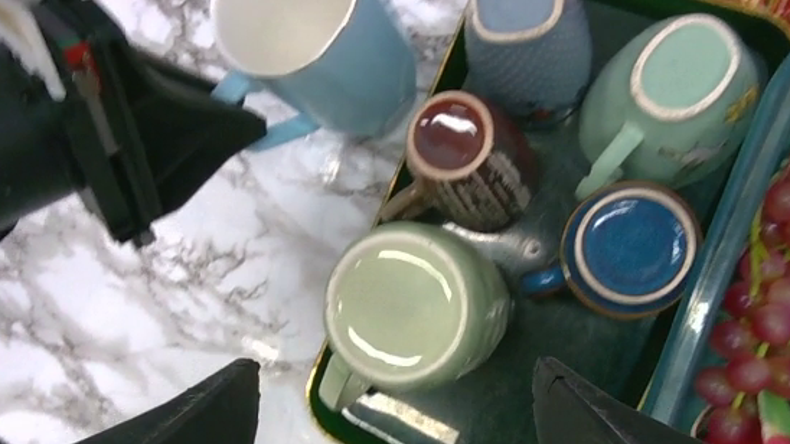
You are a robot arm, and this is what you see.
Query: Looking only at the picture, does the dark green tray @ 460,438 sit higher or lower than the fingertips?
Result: lower
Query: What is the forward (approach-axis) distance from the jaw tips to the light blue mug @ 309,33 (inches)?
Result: about 7 in
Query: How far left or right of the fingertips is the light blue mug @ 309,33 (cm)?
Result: 4 cm left
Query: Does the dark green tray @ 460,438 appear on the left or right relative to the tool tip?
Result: right
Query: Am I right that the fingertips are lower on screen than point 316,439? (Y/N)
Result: N
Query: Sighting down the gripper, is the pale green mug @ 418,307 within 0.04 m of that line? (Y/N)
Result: N
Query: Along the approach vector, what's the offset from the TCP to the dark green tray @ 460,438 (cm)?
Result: about 8 cm
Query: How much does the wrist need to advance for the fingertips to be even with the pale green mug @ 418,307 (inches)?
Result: about 3 in
